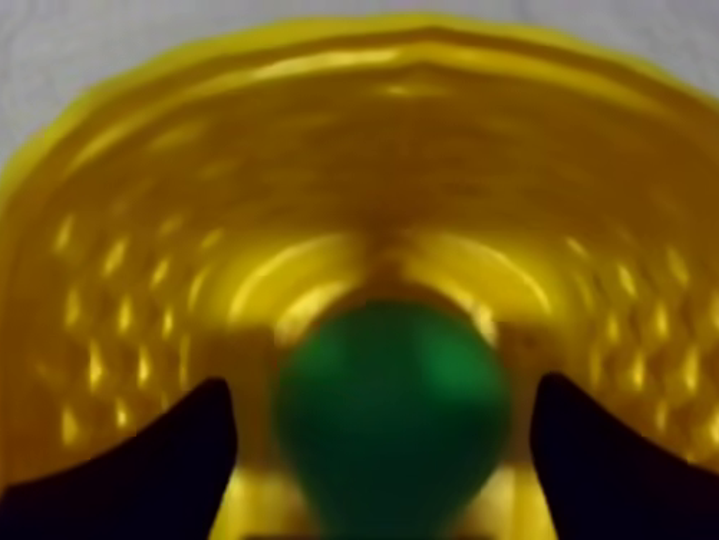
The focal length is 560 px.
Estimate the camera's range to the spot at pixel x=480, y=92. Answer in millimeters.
117 mm
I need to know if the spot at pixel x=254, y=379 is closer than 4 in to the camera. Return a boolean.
False
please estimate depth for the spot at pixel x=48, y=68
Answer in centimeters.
21.4 cm
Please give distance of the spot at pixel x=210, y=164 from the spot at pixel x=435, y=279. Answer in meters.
0.090 m
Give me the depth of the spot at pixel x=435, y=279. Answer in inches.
7.5 in
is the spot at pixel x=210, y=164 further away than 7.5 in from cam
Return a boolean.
False
